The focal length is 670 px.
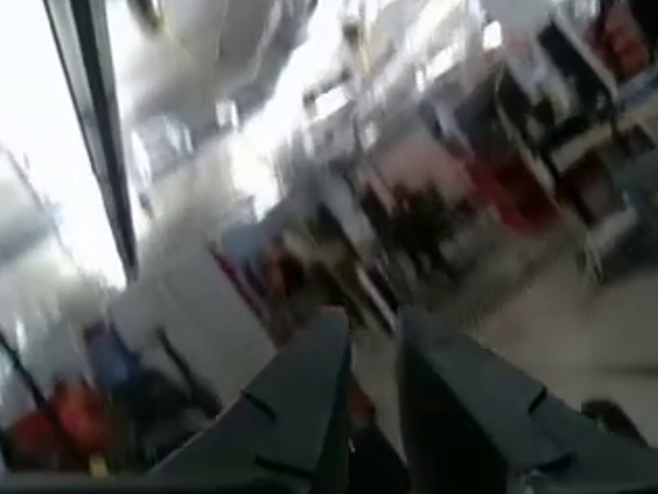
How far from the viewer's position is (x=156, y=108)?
3.877 meters

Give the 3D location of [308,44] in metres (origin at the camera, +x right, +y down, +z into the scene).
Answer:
(-0.131, -1.265, 4.182)

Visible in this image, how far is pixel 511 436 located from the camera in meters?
0.066

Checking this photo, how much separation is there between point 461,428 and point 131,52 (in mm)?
3613

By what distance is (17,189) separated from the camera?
11.663ft

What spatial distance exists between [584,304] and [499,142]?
3.943ft

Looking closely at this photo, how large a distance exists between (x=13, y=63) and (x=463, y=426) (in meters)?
3.257

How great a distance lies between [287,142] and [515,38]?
5.122 ft

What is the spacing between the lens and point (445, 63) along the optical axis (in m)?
4.225

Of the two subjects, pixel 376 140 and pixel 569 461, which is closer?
pixel 569 461

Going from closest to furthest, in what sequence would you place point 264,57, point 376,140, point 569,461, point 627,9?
1. point 569,461
2. point 627,9
3. point 264,57
4. point 376,140

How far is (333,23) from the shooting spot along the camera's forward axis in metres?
4.103

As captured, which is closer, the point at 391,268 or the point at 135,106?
the point at 135,106

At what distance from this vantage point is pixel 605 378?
2.696 meters

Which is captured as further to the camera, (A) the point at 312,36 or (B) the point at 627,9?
(A) the point at 312,36

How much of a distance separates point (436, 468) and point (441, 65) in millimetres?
4370

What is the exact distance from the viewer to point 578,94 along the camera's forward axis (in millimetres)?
3888

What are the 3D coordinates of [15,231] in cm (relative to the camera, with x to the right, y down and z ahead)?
(-174.2, -8.7, 371.1)

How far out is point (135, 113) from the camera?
3.824 m

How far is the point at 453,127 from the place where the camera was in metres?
4.305

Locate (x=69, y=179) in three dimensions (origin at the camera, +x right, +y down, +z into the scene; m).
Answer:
(-1.431, -0.373, 3.683)

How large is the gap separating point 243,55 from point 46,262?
162.9 centimetres

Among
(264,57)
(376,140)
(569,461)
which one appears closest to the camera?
(569,461)
